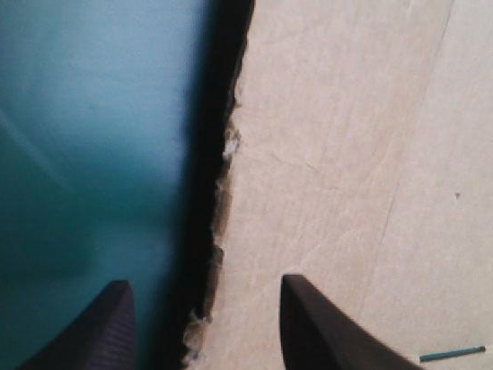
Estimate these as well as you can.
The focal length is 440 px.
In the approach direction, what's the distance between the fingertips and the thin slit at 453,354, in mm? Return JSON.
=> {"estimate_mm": 107}
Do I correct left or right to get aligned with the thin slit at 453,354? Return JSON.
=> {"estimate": "right"}
